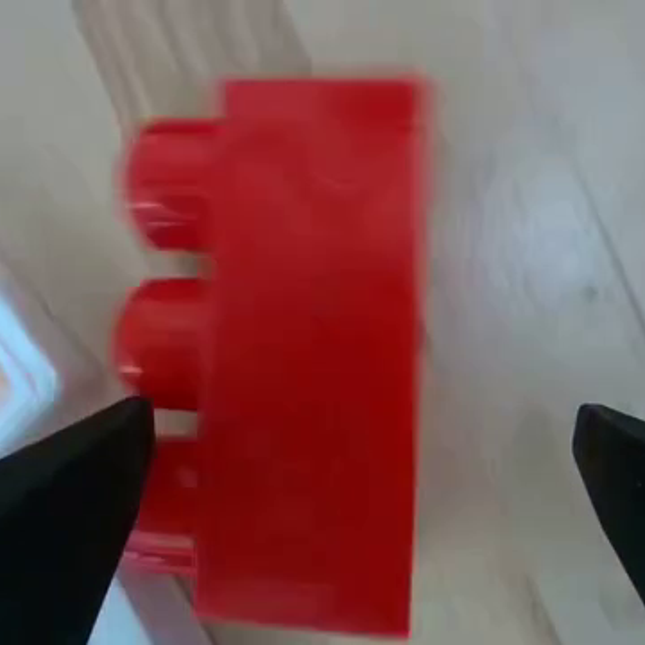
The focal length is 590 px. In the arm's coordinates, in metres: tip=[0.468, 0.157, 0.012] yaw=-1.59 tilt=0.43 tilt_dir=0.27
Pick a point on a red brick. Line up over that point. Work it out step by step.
Red brick: at (294, 341)
Going straight down, the gripper lands at: (369, 423)
Error right in the image ~ -0.012 m
Error up in the image ~ 0.015 m
Image right, in the arm's axes = (cos(yaw), sin(yaw)) = (cos(-1.59), sin(-1.59)) = (-0.019, -1.000)
Image up, in the arm's axes = (-sin(yaw), cos(yaw)) = (1.000, -0.019)
Move = error right * image right + error up * image up = -0.012 * (-0.019, -1.000) + 0.015 * (1.000, -0.019) = (0.015, 0.012) m
New position = tip + move = (0.468, 0.157) + (0.015, 0.012) = (0.483, 0.169) m
Distance to move = sqrt(0.015**2 + 0.012**2) = 0.019 m
Lined up to begin with (within 0.02 m)? 0.019 < 0.02, so yes
